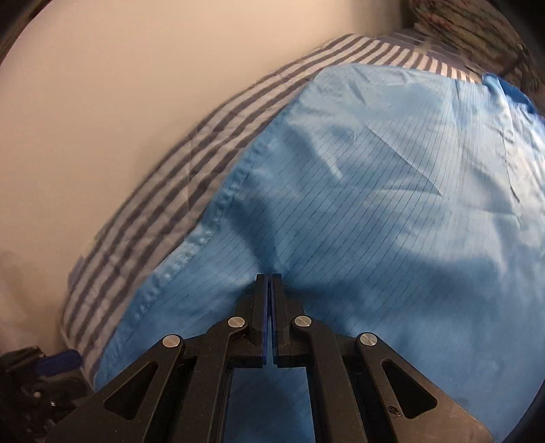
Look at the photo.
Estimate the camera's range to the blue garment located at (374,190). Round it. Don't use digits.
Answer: twelve centimetres
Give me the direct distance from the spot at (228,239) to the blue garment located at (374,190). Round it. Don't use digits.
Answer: ten centimetres
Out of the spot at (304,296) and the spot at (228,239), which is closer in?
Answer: the spot at (304,296)
